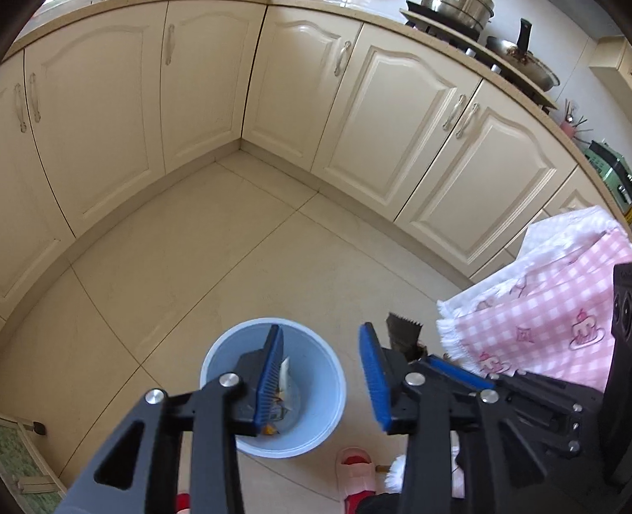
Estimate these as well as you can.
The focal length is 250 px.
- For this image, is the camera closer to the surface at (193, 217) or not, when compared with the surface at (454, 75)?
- no
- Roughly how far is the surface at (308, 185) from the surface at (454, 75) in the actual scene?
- 30.5 inches
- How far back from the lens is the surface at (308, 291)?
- 31.5 inches
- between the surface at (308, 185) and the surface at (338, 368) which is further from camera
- the surface at (308, 185)
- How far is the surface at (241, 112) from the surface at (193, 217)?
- 21.4 inches
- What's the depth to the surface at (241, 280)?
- 29.8 inches
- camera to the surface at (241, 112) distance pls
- 38.9 inches
